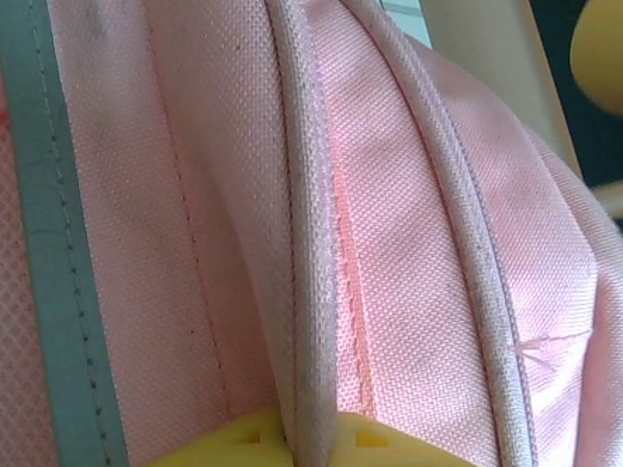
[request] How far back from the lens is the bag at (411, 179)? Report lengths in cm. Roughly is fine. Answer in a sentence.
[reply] The bag at (411, 179) is at a depth of 11 cm.
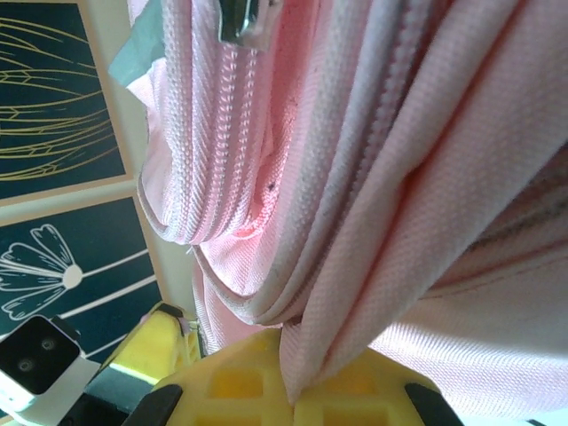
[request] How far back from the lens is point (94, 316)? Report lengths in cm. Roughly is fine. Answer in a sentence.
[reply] Point (94, 316) is at a depth of 63 cm.
